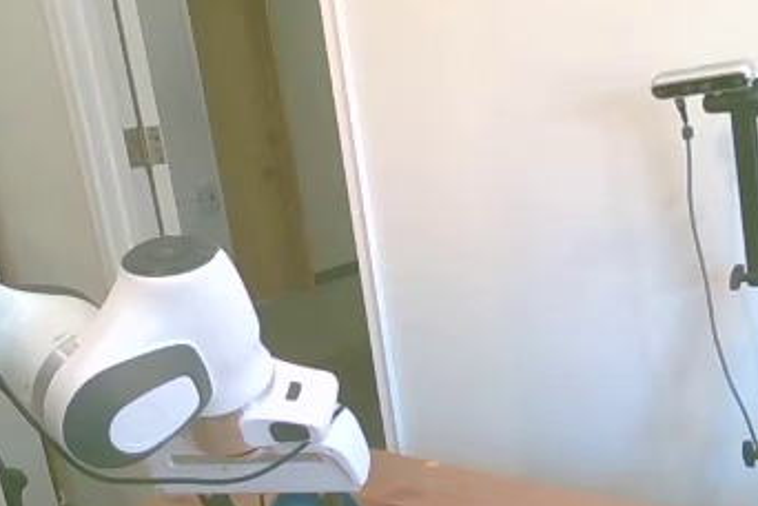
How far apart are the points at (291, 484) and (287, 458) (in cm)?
3.1
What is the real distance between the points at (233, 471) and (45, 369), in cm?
20.6
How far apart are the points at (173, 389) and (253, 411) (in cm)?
9.1
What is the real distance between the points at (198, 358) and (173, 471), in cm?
18.7
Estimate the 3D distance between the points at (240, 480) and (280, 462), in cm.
4.8
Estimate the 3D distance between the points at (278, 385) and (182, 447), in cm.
11.0
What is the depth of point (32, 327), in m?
0.648
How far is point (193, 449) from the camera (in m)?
0.755
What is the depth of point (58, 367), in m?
0.607
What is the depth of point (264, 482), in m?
0.770
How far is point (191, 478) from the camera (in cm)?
78.0
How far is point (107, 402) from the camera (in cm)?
59.1
